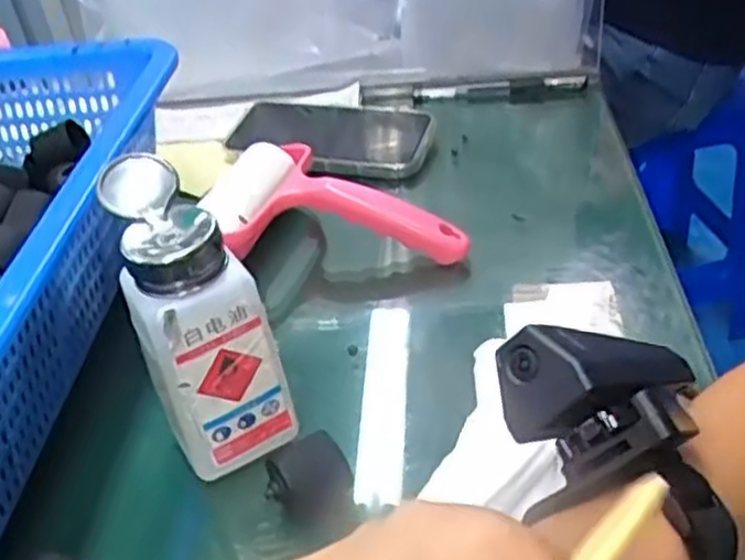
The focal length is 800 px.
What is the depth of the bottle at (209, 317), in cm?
36.5
